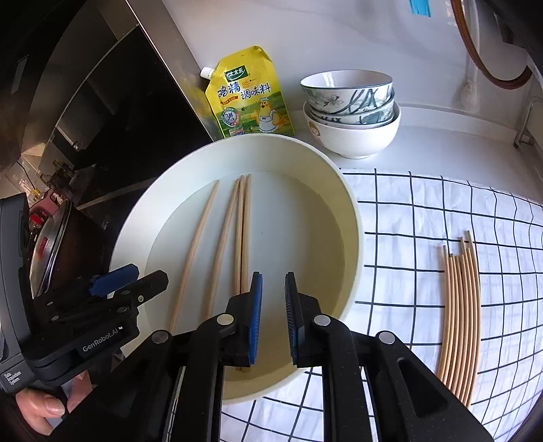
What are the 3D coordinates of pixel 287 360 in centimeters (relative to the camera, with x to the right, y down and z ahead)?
(1.3, 11.3, 15.8)

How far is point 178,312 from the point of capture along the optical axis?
211 millimetres

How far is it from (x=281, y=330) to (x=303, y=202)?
0.141 metres

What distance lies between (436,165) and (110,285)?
0.436m

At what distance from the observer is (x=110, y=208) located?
0.457 metres

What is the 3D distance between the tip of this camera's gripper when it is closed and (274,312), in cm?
6.7

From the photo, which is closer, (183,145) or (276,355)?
(276,355)

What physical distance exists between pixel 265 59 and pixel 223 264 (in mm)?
307

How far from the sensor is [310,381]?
0.162 metres

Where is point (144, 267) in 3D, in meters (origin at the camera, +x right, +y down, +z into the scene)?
(-0.187, 0.052, 0.260)

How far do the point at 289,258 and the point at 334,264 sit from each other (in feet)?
0.148

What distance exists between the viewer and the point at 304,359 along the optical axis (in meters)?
0.065

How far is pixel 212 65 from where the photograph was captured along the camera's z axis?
258mm

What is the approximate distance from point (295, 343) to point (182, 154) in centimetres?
37.6

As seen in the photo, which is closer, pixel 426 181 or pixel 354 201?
pixel 354 201

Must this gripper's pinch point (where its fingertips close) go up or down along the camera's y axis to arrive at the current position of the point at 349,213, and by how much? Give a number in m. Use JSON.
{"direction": "up", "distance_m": 0.052}

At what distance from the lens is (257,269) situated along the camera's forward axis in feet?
0.691

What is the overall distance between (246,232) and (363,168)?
0.556 feet

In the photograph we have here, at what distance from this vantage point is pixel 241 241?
23.0 cm

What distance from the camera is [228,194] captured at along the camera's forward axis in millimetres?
275

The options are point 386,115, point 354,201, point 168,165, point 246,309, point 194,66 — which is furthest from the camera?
point 168,165

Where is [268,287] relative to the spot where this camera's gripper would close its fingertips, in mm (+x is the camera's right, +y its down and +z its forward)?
(-5, 18, 69)

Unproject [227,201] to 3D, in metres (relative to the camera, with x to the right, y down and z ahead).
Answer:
(-0.060, -0.041, 0.270)

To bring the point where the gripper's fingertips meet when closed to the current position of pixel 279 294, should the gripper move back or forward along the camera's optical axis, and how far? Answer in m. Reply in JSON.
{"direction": "forward", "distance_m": 0.063}

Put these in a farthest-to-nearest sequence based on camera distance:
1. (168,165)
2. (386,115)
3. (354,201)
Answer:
1. (168,165)
2. (386,115)
3. (354,201)

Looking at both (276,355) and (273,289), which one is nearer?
(276,355)

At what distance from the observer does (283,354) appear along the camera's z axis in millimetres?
162
